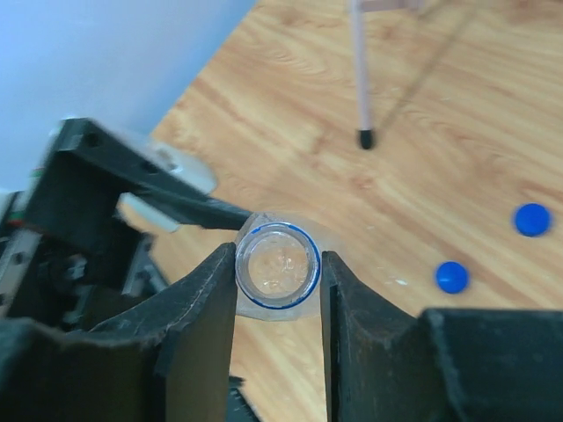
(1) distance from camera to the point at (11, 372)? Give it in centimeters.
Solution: 3.6 cm from the camera.
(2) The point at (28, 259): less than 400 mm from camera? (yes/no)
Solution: Yes
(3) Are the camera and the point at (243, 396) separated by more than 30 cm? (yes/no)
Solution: Yes
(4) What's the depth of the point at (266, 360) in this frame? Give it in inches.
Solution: The camera is 16.9 in from the point at (266, 360).
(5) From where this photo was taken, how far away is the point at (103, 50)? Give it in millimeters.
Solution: About 599 mm from the camera.
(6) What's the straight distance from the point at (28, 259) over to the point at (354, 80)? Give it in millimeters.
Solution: Approximately 437 mm.
